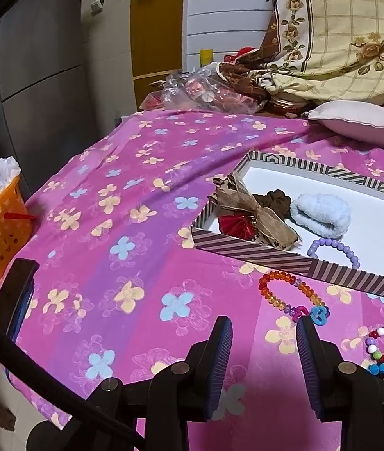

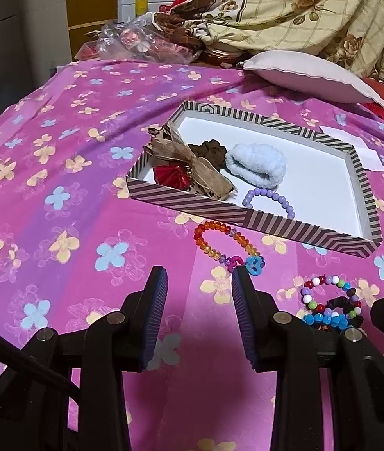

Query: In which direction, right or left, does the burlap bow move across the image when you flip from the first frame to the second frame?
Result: Left
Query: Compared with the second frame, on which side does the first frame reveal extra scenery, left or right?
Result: Left
